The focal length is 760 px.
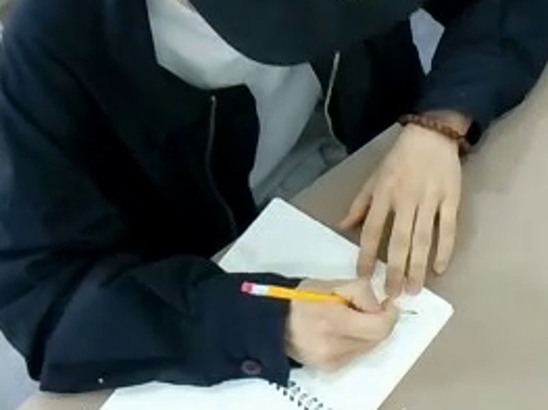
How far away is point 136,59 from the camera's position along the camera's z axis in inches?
24.62

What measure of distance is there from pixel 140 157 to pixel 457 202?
28.4cm

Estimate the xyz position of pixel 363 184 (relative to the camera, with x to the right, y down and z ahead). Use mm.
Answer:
(80, -20, 678)

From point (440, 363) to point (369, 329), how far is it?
0.255ft

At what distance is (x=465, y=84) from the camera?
0.666 meters

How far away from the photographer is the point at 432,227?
62.8 cm

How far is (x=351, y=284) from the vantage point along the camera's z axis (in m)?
0.599

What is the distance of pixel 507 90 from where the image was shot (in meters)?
0.670

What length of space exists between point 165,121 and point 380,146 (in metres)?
0.208

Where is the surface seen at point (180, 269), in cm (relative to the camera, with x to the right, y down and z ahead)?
(-8.0, 5.4, 63.6)

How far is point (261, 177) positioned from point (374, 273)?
208 mm

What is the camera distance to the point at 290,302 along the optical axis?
0.590 metres

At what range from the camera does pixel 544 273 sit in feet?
2.010

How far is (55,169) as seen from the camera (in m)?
0.631

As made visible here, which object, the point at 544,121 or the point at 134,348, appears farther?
the point at 544,121

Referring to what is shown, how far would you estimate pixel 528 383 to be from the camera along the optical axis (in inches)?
22.43

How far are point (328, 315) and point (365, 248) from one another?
90 mm

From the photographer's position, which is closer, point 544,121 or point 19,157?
point 19,157

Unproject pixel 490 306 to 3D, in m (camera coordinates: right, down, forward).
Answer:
(0.182, 0.083, 0.613)

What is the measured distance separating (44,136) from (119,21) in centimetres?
11.4

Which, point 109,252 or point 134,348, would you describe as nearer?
point 134,348
